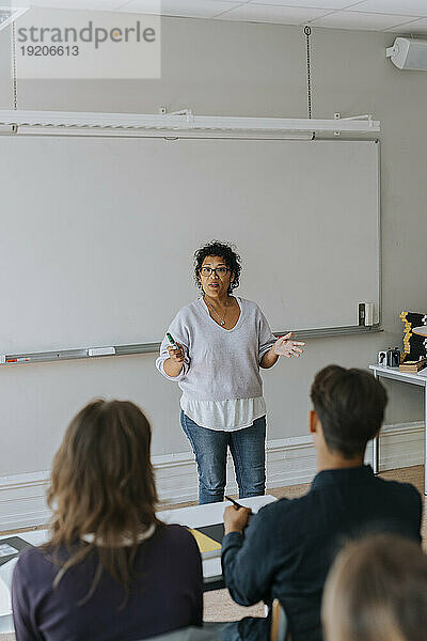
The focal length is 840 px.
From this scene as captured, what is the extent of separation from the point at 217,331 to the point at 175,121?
1.15m

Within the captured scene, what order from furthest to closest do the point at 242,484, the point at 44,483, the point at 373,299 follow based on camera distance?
the point at 373,299
the point at 44,483
the point at 242,484

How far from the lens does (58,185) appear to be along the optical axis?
4469 mm

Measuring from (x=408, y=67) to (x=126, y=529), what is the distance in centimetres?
435

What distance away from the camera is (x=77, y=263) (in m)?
4.54

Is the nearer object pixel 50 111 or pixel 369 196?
pixel 50 111

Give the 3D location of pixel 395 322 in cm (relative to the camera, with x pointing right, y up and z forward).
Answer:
(119, -1, 554)

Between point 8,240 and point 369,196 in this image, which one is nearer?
point 8,240

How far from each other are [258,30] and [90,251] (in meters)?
1.66

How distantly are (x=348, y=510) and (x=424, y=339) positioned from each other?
3641 mm

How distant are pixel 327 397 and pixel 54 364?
9.36 feet

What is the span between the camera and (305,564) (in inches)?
70.2

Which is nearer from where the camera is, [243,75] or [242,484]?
[242,484]

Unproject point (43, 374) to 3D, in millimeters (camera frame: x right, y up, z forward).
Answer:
(-915, -290, 4535)

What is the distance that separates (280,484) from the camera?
206 inches

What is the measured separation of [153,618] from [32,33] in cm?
349

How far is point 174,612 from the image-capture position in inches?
65.6

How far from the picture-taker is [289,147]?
506 cm

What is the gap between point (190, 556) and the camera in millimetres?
1739

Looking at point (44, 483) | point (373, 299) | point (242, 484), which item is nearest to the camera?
point (242, 484)

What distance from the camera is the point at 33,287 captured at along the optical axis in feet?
14.5

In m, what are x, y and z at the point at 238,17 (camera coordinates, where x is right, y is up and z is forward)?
(0.14, 1.72, 4.80)

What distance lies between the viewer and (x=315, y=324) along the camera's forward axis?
5.24m
